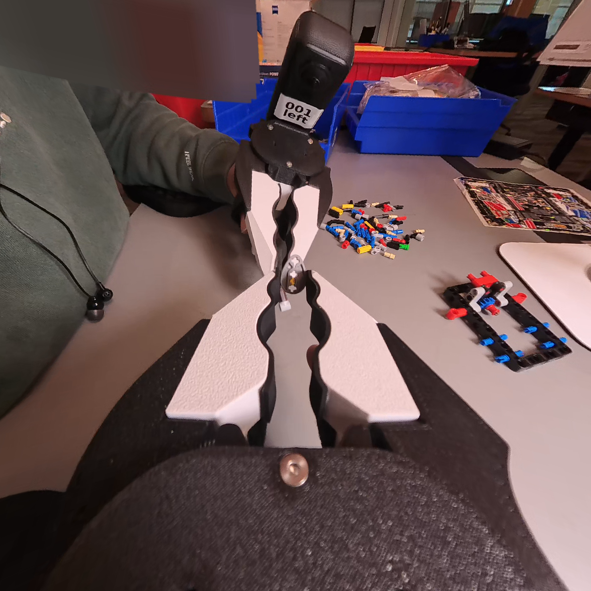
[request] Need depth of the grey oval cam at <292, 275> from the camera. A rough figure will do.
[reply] 14 centimetres
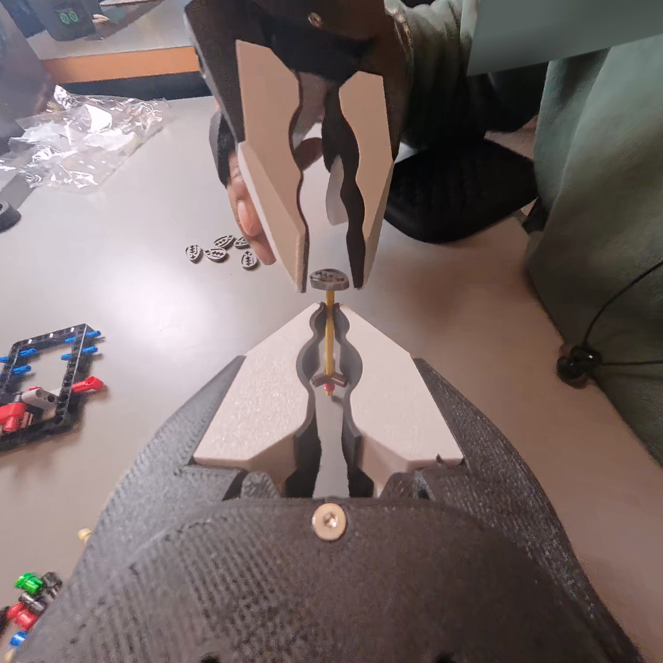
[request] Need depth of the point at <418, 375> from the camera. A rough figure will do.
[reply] 9 centimetres
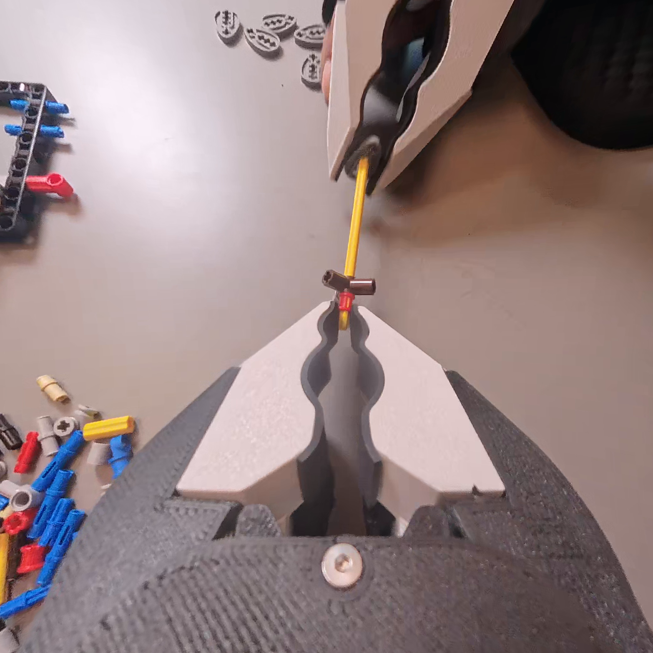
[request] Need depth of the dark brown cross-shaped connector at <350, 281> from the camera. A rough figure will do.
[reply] 15 centimetres
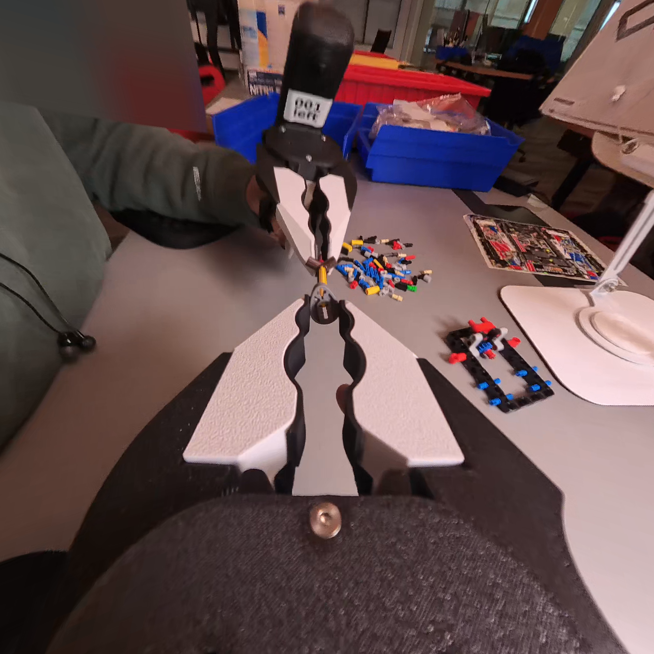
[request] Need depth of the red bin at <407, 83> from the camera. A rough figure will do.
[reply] 65 centimetres
